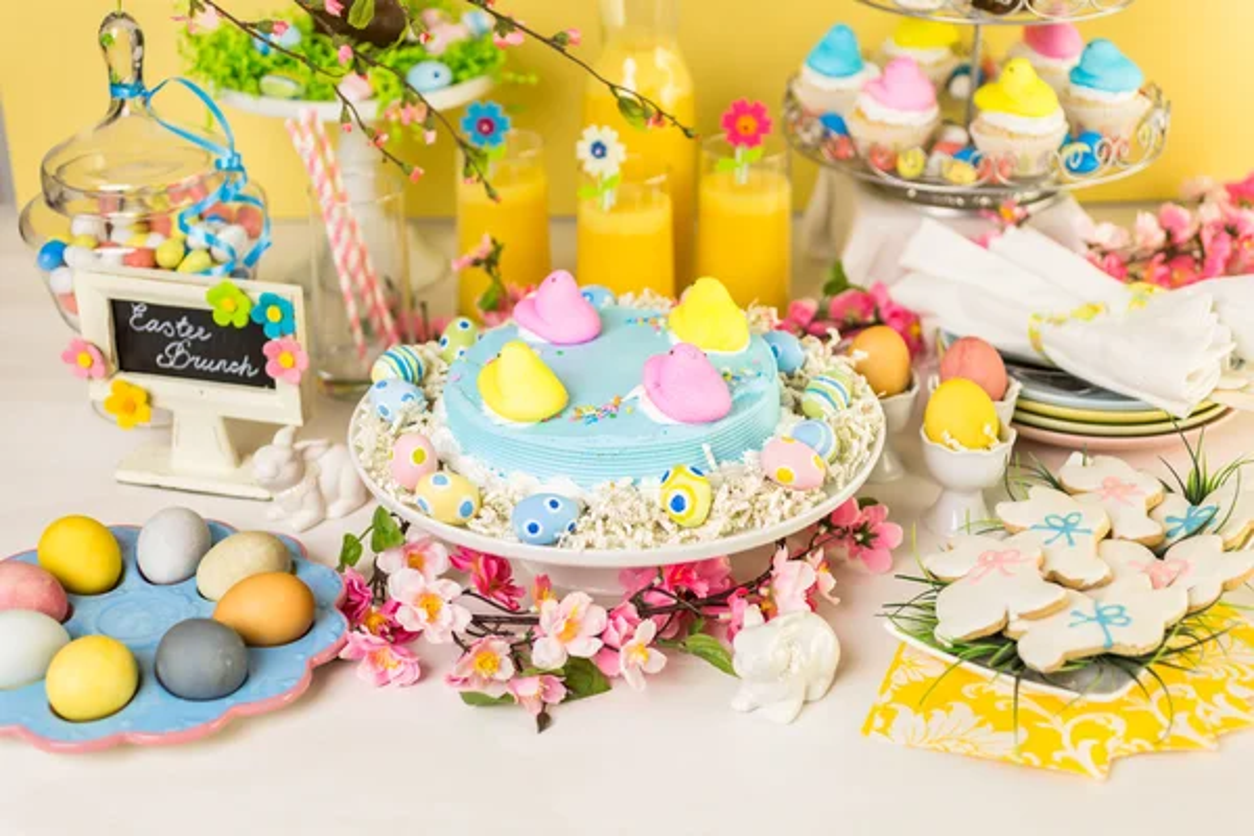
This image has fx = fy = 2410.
<question>Can you estimate how wide the cupcake with pastel frosting near (x=1018, y=120) actually is (feet)?</question>
<answer>0.2</answer>
<question>narrower than 0.15 feet, the cookie with pink bow near (x=989, y=586)?</question>
<answer>no</answer>
<question>Could you tell me the width of the white ceramic bunny figurine near (x=784, y=663) (feet)?</question>
<answer>0.2</answer>
<question>The white cake stand near (x=613, y=561): how long (feet)?</question>
<answer>1.0</answer>
<question>Next: the white cake stand near (x=613, y=561) or the cupcake with pastel frosting near (x=1018, y=120), which is closer to the camera?</question>
<answer>white cake stand</answer>
<question>Width of the glass candy jar please. I need it in feet.</question>
<answer>0.6</answer>
<question>What's the length of the vector from the glass candy jar near (x=143, y=189) to the white cake stand near (x=613, y=561) (feet)?</question>
<answer>1.5</answer>
